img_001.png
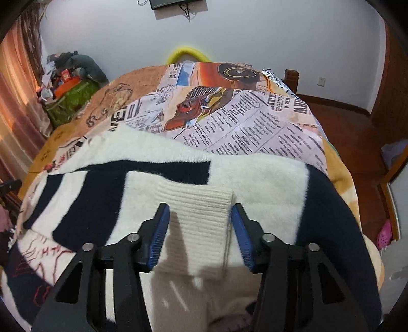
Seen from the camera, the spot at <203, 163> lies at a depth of 150 mm.
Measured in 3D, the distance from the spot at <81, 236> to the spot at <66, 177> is 154 mm.
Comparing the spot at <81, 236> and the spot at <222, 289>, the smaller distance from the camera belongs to the spot at <222, 289>.
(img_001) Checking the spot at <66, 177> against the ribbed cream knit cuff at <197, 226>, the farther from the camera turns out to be the spot at <66, 177>.
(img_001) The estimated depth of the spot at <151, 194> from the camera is 141 mm.
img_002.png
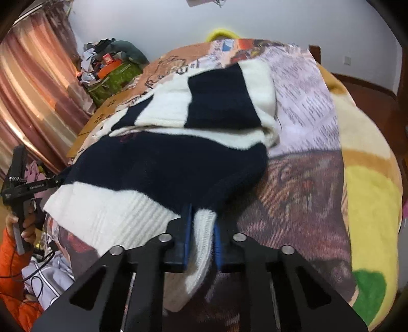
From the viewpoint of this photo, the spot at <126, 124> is 273 mm away.
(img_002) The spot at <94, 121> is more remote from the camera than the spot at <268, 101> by 578 mm.
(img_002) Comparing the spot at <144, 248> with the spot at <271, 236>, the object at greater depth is the spot at <271, 236>.
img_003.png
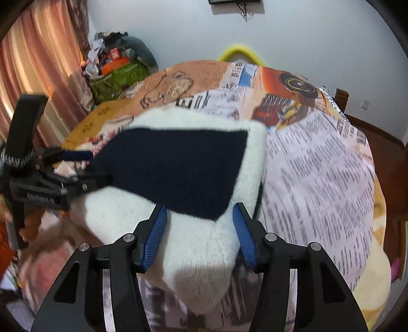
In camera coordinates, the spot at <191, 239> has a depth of 105 mm.
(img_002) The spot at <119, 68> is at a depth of 1253 mm.
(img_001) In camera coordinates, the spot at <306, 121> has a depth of 143 mm.
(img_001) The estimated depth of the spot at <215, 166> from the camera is 144 mm.
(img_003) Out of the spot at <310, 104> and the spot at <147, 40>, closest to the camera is the spot at <310, 104>.
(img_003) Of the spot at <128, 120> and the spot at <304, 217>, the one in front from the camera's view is the spot at <304, 217>.
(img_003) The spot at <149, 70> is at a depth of 1439 mm.
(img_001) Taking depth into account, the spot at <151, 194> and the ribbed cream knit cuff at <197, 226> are 55 mm apart.
